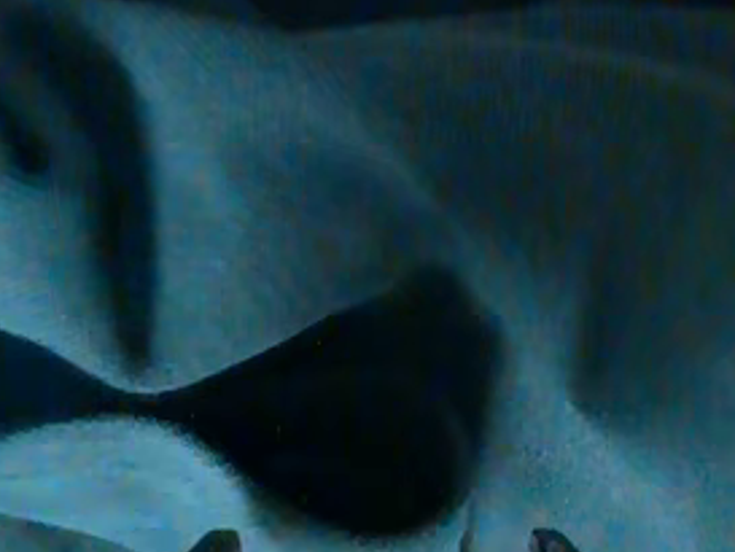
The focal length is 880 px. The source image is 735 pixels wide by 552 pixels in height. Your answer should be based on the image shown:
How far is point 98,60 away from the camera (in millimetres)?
101

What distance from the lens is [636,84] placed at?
0.121m

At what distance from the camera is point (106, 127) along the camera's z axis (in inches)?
3.99

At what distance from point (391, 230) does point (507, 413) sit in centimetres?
3.7

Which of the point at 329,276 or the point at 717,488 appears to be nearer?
the point at 329,276

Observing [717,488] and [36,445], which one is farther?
[717,488]

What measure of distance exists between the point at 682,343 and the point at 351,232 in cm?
5.5

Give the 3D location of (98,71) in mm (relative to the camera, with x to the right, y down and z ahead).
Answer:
(-31, -23, 101)

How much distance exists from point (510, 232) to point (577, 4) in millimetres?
34

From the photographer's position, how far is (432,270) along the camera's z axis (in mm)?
126

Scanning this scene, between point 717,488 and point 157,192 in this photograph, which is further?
point 717,488

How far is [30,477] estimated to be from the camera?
0.122 meters

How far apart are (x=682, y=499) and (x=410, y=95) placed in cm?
7.9

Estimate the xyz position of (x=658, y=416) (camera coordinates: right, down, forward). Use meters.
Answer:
(0.045, 0.022, 0.135)

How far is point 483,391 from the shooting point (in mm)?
135

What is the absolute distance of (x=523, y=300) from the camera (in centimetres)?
12.9

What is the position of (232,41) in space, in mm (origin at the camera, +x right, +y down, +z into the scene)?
(-16, -28, 106)

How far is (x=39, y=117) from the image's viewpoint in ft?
0.318

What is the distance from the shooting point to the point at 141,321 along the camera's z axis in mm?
106
